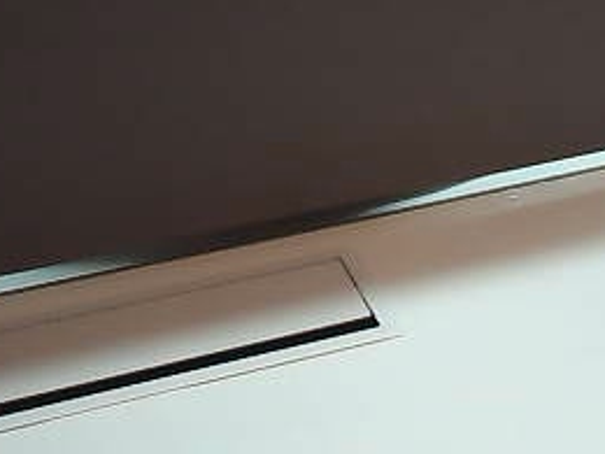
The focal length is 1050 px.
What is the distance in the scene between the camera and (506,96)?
30.75 inches

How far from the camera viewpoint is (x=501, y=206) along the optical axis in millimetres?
823

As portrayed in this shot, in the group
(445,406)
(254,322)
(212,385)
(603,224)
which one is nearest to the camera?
(445,406)

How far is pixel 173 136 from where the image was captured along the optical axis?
727mm

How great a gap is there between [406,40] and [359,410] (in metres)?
0.264

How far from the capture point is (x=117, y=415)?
64.7 cm

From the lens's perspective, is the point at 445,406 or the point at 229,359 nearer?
the point at 445,406

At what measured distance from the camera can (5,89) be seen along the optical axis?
0.681m

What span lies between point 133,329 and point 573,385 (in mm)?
295

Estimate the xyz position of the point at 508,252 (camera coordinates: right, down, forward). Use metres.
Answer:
(0.151, 0.018, 0.764)

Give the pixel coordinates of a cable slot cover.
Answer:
(77, 366)

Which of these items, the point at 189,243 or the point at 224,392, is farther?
the point at 189,243

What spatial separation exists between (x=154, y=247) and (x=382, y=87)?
8.31 inches

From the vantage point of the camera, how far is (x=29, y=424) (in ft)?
2.122

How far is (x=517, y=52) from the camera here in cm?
76.4

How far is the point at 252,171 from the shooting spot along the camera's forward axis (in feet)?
2.483

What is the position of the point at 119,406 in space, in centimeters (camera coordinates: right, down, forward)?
(-11.2, 11.0, 65.4)

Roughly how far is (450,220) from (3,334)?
0.334 m
